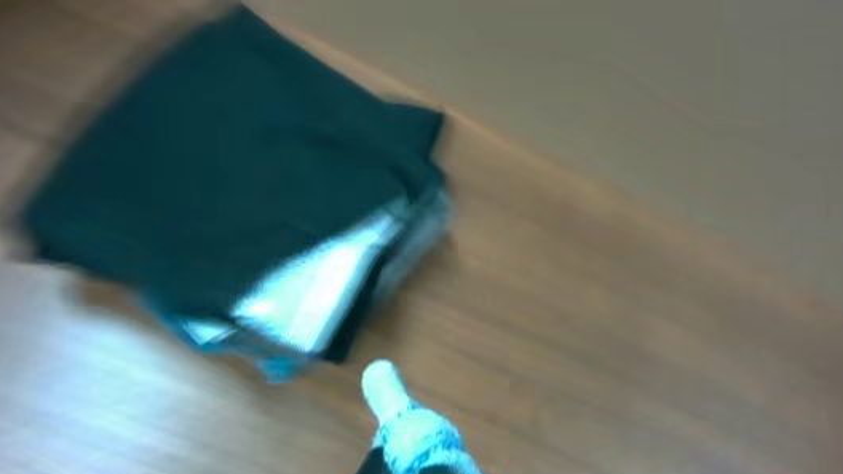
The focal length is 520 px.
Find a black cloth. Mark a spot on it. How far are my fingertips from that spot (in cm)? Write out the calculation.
Where the fingertips would meet: pixel (402, 472), depth ≈ 9.5 cm
Black cloth: pixel (241, 154), depth ≈ 38.8 cm
Ahead = object depth - fingertip depth = 38.8 - 9.5 = 29.3 cm
Right of the fingertips ≈ -12.4 cm
Down from the fingertips ≈ -13.5 cm
Straight-line distance = √(ahead² + right² + down²) = √(29.3² + (-12.4)² + (-13.5)²) = 34.6 cm
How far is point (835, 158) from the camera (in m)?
0.486
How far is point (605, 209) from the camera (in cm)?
60.1
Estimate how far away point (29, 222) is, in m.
0.341
